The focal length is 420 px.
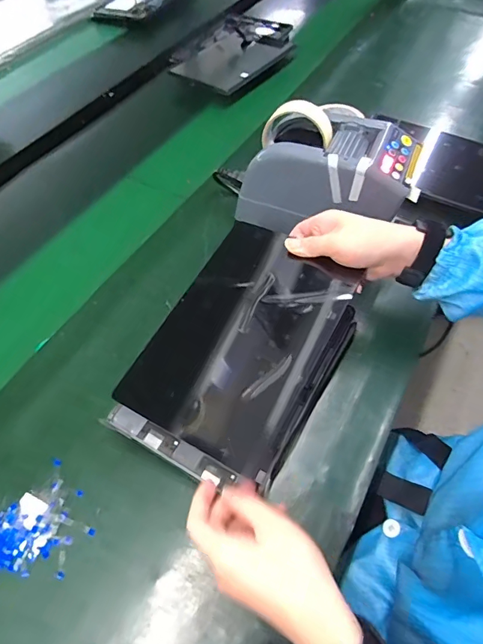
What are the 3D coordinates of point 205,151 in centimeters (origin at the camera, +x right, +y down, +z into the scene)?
(-6.4, -30.4, 74.3)

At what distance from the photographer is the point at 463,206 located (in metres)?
0.59

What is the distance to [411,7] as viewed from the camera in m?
1.03

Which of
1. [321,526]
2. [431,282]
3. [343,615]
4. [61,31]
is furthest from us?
[61,31]

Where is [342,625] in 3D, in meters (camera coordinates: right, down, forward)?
(0.068, 0.202, 0.279)

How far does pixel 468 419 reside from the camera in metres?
1.20

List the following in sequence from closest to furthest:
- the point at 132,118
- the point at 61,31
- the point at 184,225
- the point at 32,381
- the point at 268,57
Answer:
1. the point at 32,381
2. the point at 184,225
3. the point at 132,118
4. the point at 268,57
5. the point at 61,31

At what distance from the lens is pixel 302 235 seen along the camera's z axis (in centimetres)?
47.2

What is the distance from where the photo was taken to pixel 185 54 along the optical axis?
89.1 centimetres

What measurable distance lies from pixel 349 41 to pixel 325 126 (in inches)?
23.95

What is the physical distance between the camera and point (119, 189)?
0.68 meters

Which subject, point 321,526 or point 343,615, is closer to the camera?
point 343,615

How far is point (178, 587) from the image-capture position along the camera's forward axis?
36.3 cm

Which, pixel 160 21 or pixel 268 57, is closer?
pixel 268 57

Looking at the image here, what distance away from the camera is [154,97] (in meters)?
0.81

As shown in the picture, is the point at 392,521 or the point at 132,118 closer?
the point at 392,521

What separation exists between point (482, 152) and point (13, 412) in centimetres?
74.9

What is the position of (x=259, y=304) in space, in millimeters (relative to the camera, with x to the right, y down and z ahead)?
(19, -19, 437)

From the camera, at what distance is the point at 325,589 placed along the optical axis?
0.960 feet

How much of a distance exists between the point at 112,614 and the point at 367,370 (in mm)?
341

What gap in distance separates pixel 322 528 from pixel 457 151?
590mm

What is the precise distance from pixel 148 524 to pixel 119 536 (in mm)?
27

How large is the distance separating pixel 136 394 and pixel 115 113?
624 millimetres
